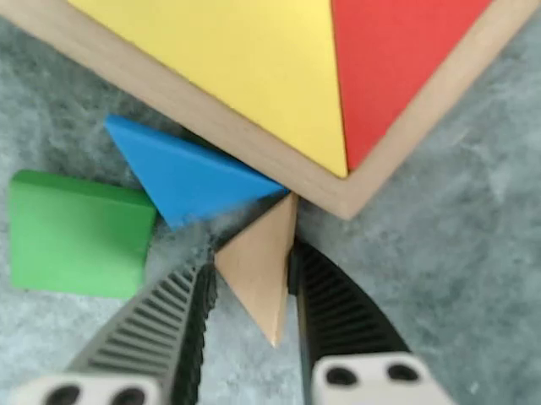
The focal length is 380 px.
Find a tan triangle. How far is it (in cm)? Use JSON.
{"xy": [258, 275], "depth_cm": 11.1}
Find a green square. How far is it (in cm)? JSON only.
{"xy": [77, 232], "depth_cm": 9.7}
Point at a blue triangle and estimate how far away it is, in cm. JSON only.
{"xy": [189, 172], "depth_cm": 9.3}
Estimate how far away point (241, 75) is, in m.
0.081
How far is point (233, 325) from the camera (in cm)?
13.2
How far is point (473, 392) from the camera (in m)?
0.152
